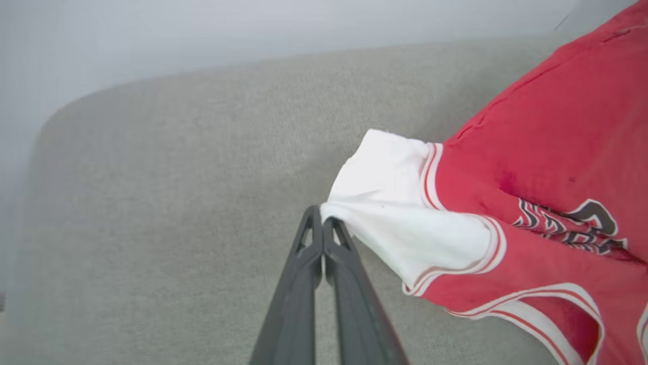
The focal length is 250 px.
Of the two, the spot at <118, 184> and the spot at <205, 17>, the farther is the spot at <205, 17>.
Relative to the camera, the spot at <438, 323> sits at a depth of 23 cm.
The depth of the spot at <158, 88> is 35 cm.
